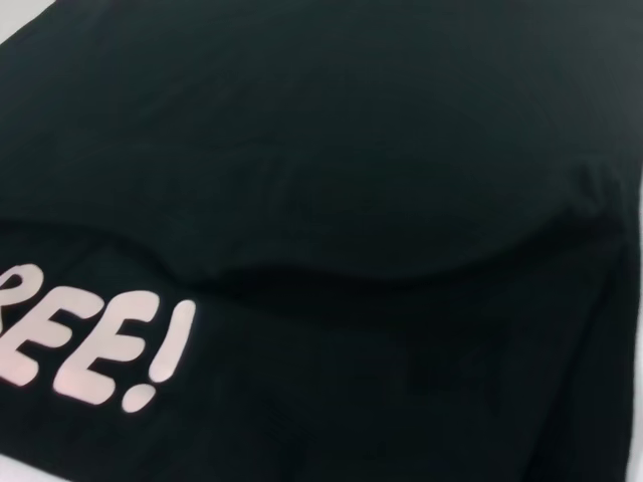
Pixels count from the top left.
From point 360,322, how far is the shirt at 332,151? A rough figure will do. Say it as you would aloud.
Thirteen centimetres.
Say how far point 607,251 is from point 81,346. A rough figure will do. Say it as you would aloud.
Twenty-three centimetres.
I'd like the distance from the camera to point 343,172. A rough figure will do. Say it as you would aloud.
Thirty-three centimetres.
